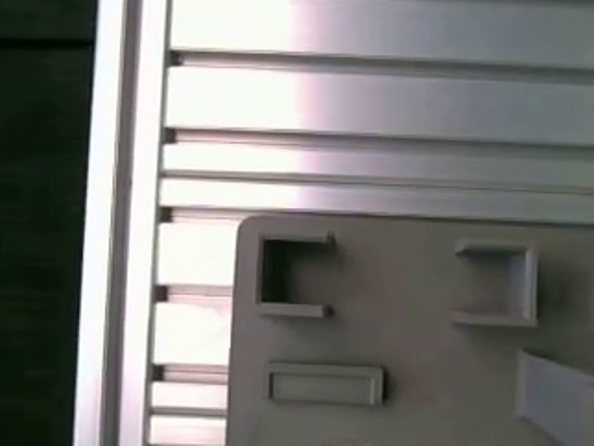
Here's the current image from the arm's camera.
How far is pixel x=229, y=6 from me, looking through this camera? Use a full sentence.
Pixel x=229, y=6 lies at roughly 38.5cm from the camera.
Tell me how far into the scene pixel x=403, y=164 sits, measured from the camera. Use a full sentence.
From where the picture was taken, pixel x=403, y=164 is about 36.9cm away.
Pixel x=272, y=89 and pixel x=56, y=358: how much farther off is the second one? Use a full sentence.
From the viewpoint, pixel x=56, y=358 is farther than pixel x=272, y=89 by approximately 86.5cm.
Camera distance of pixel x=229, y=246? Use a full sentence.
In camera coordinates, pixel x=229, y=246 has a depth of 37.4cm.
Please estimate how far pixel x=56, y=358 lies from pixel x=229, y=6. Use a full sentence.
The estimated distance from pixel x=229, y=6 to pixel x=56, y=358 is 99.0cm.
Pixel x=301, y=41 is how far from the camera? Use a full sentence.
The depth of pixel x=301, y=41 is 37.9cm.
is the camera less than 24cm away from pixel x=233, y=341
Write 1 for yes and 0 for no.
0
